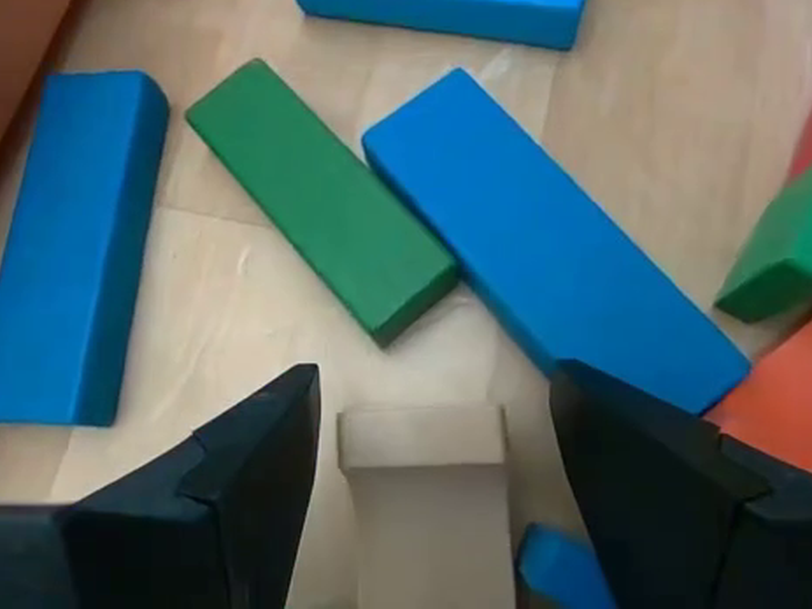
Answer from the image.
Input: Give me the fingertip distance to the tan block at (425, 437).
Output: 0.8 cm
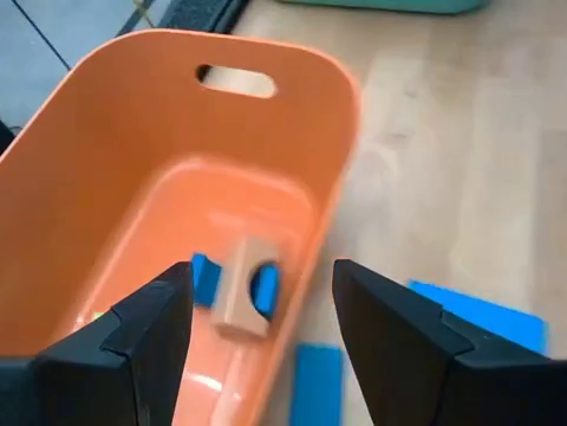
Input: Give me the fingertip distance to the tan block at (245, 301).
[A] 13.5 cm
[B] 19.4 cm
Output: [A] 13.5 cm
